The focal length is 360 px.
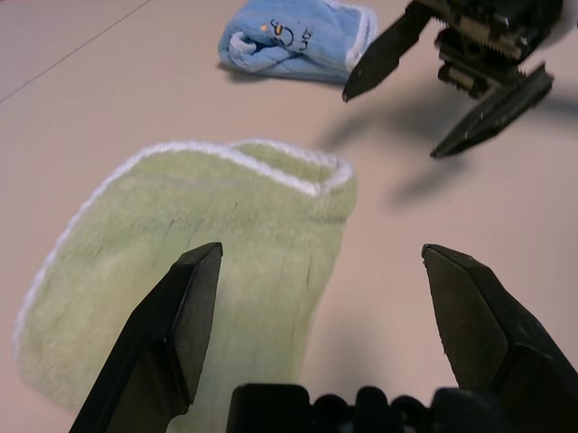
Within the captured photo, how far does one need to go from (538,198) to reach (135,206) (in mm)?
259

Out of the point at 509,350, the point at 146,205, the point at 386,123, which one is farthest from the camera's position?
the point at 386,123

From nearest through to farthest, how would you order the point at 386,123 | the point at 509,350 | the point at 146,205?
the point at 509,350 → the point at 146,205 → the point at 386,123

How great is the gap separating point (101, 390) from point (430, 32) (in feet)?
1.490

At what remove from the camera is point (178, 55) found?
15.42 inches

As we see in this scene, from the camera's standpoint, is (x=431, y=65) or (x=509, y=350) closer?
(x=509, y=350)

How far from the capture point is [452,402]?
0.059 meters

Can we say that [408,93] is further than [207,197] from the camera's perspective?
Yes

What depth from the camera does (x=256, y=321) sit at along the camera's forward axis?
6.50 inches

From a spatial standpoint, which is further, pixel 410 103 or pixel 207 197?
pixel 410 103

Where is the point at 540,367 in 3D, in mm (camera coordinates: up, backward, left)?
(-29, -69, -50)

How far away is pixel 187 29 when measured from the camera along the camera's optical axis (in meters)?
0.432

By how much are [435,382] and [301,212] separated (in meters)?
0.111

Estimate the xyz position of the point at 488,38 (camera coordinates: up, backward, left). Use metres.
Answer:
(0.107, -0.208, -0.118)

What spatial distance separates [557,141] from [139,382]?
33.8 cm

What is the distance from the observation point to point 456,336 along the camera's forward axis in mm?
95

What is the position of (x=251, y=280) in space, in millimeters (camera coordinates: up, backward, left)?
(-30, -177, 18)

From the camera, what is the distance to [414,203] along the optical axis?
0.247 meters

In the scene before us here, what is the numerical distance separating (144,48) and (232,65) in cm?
12.8

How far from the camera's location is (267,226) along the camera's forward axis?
0.195 m

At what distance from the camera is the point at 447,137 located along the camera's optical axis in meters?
0.197

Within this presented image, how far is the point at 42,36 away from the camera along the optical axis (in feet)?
1.428

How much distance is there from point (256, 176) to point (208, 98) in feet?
0.519
